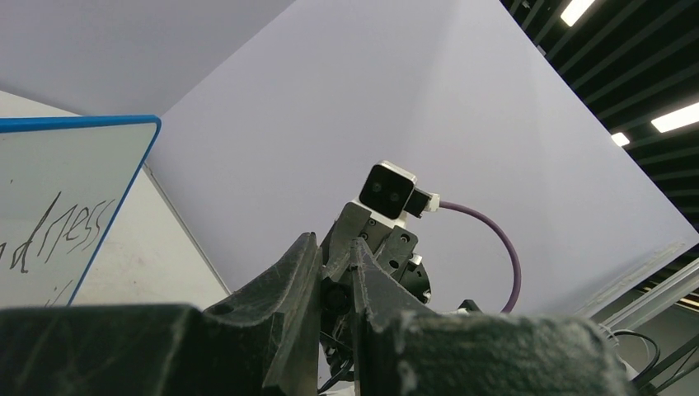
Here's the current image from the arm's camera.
<question>What's the range from the camera to the point at column 652, row 98, in millimetres? Just the number.</question>
<answer>2169</answer>
<question>Checking: how far is the point at column 148, row 178 from my camera right now, in millimetres? Just the number.</question>
<answer>853</answer>
<question>how far away is the point at column 215, row 203 from the camera in this shot
I need it in millimetres. Just the number.</question>
<answer>911</answer>
<question>Less than 2000 mm from the camera: is that where the point at column 503, row 135 is?</question>
<answer>Yes.</answer>
<question>Checking: how far is the point at column 268, row 256 from the point at column 148, row 178, in millimetres? Just the number.</question>
<answer>343</answer>
